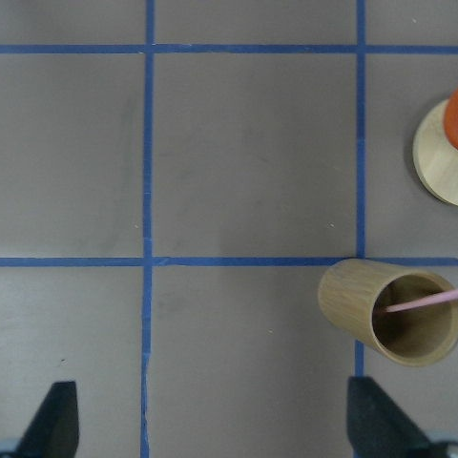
the chopstick at x=434, y=298 sideways correction - 20.9 cm to the right
camera depth of the chopstick at x=434, y=298 - 38.1 cm
